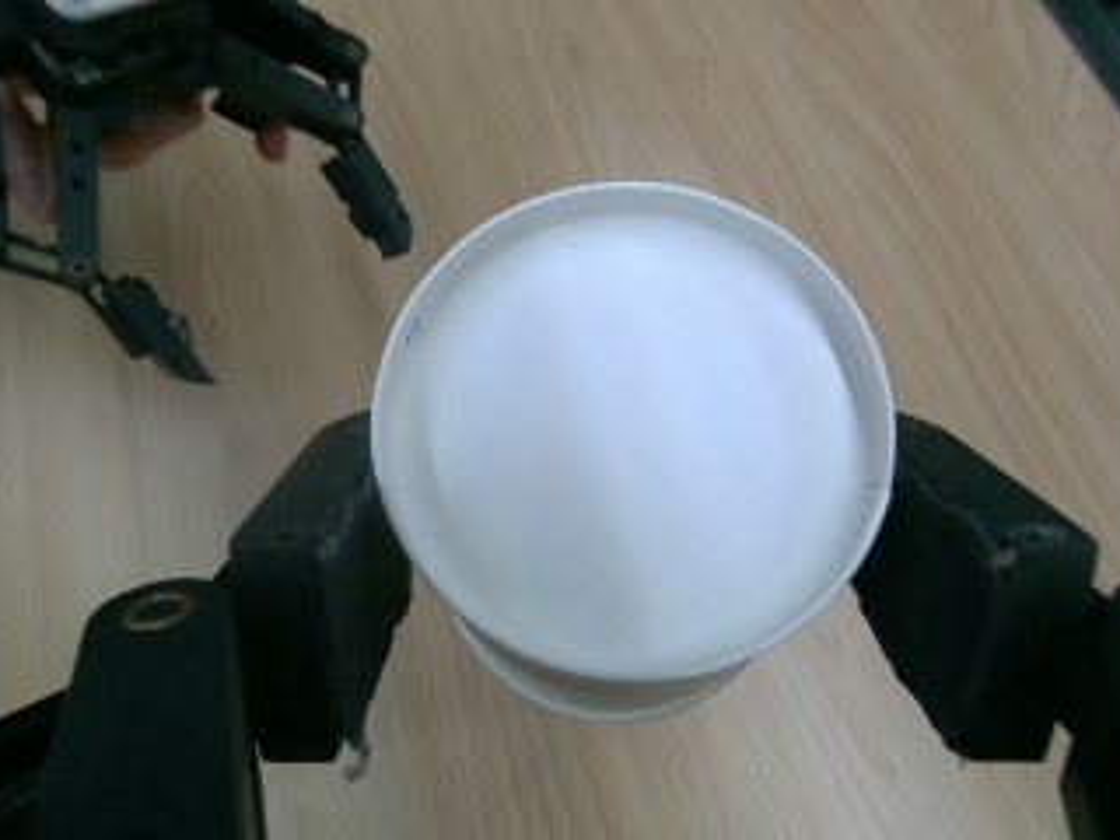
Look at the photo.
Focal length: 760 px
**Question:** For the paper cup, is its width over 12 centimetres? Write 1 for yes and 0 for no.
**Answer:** 0

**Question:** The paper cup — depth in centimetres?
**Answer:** 8.5 centimetres

